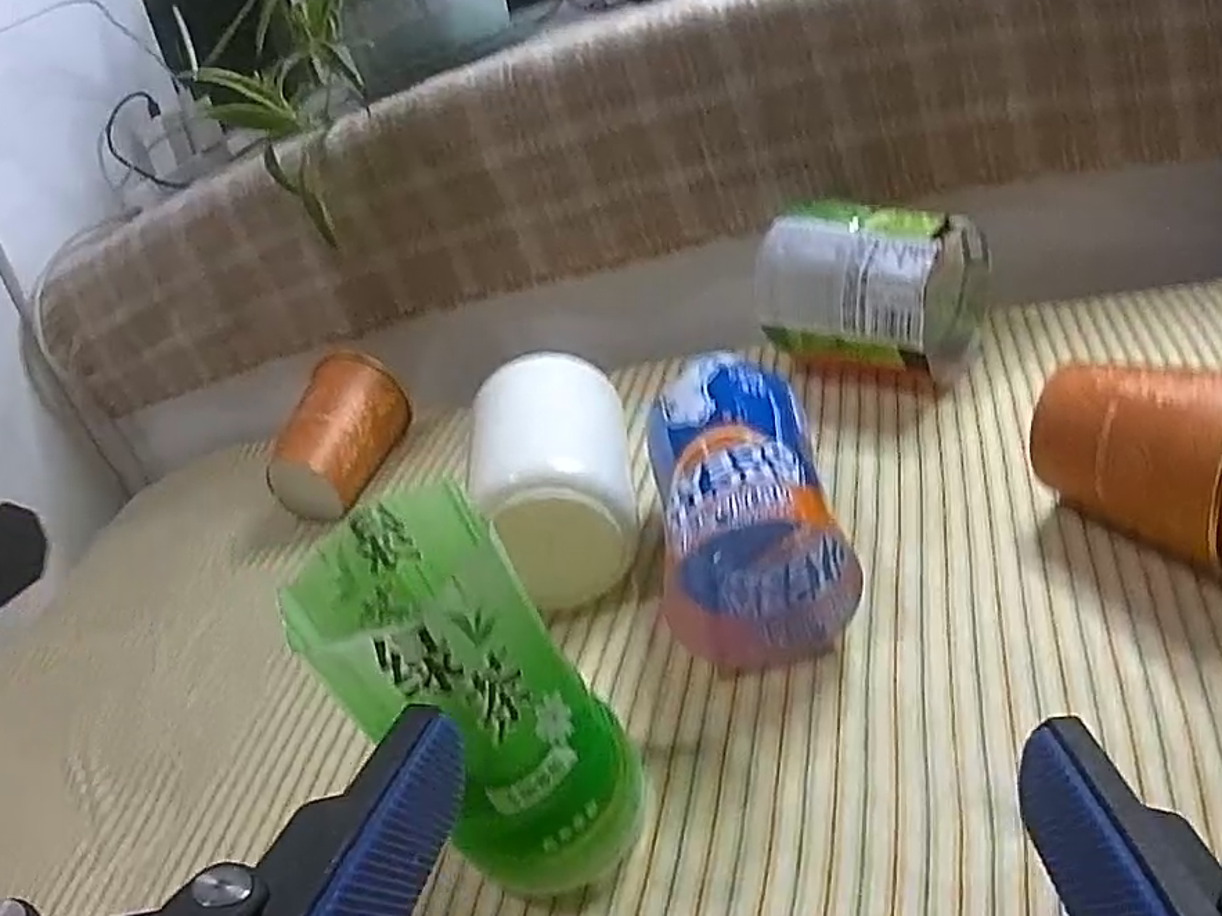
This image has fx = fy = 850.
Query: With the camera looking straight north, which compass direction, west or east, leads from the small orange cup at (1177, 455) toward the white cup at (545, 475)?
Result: West
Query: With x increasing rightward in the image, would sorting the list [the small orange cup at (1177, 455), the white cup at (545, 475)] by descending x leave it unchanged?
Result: Yes
